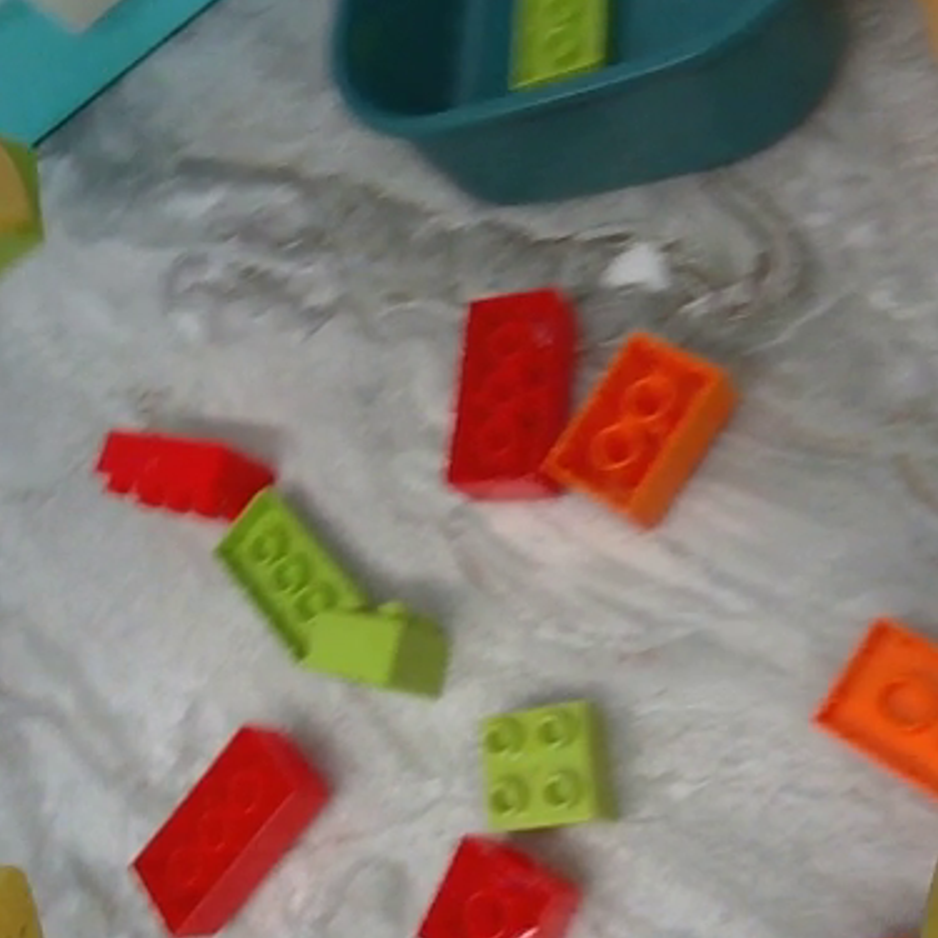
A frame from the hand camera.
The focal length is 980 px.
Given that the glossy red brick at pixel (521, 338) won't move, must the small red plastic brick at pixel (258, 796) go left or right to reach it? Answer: Right
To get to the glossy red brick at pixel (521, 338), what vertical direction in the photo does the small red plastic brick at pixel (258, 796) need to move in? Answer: Up
